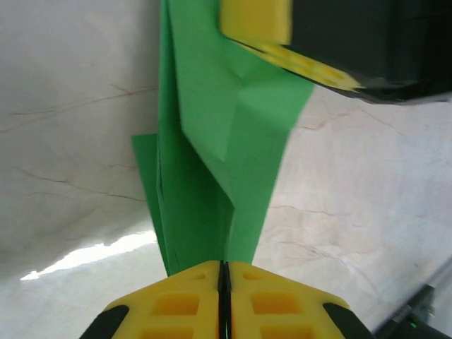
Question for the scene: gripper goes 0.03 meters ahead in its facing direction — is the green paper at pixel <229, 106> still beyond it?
Yes
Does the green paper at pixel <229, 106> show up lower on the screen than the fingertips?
No
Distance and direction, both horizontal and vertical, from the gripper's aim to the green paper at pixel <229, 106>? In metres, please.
0.003 meters right; 0.041 meters up
